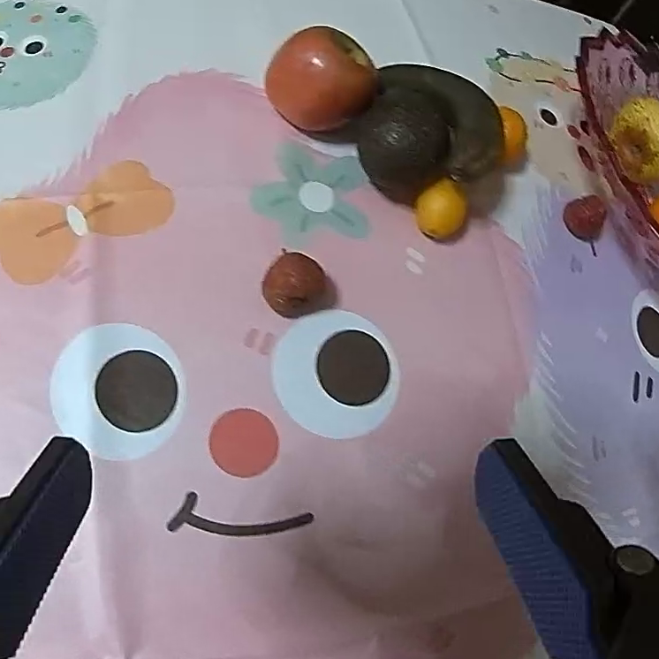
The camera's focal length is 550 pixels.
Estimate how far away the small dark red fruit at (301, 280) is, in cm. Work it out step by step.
True span ≈ 3.4 cm
Endpoints: (264, 299), (324, 269)
Apparent span = sqrt((324 - 264)^2 + (299 - 269)^2) = 67 px
Distance = focal length * true span / apparent span = 550 * 3.4 / 67 = 27.9 cm
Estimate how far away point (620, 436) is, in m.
0.299
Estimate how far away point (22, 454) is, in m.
0.236
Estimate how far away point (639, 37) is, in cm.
60.4
